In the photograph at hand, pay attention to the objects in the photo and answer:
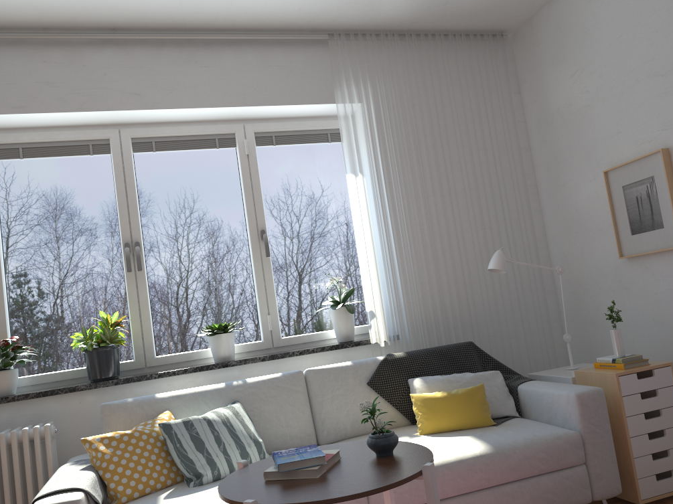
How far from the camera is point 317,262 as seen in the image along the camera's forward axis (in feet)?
12.8

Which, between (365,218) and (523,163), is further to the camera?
(523,163)

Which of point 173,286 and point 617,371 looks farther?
point 173,286

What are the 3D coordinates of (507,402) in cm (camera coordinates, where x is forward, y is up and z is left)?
(307, -78, -89)

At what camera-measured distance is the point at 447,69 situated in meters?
3.99

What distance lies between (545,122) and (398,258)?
4.60 feet

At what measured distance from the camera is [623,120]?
3.37 m

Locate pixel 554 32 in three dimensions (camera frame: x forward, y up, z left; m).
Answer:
(3.84, 1.41, -1.40)

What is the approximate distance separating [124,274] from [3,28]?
4.89ft

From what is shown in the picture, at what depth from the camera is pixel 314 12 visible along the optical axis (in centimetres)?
356

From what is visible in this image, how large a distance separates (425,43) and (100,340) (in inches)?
108

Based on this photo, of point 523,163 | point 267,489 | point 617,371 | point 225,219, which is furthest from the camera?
point 523,163

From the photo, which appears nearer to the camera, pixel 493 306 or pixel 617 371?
pixel 617 371

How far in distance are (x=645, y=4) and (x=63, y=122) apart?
3.29 meters

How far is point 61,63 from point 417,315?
2541 mm

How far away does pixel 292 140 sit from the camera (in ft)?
13.0

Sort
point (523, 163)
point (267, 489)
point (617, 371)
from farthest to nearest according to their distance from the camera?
point (523, 163), point (617, 371), point (267, 489)

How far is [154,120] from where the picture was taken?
3.66 meters

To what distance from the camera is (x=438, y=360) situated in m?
3.37

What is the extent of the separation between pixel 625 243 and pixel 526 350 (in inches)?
36.7

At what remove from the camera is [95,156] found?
360cm

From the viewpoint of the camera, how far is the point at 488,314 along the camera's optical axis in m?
3.82

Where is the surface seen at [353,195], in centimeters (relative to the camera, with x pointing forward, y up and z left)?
(370, 35, -10)
